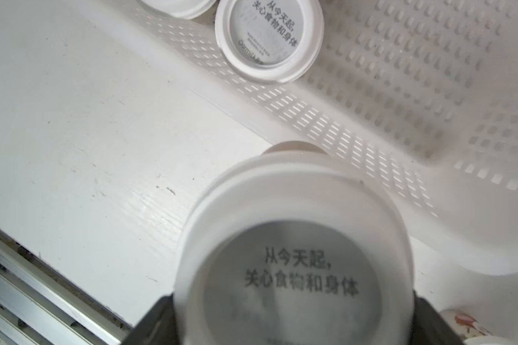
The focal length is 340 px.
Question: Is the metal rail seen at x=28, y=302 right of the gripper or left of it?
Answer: left

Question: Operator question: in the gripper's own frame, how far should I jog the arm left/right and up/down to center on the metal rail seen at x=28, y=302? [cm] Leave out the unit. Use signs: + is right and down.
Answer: -24.2, 19.3

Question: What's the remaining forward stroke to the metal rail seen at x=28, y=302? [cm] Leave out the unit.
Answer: 14.8

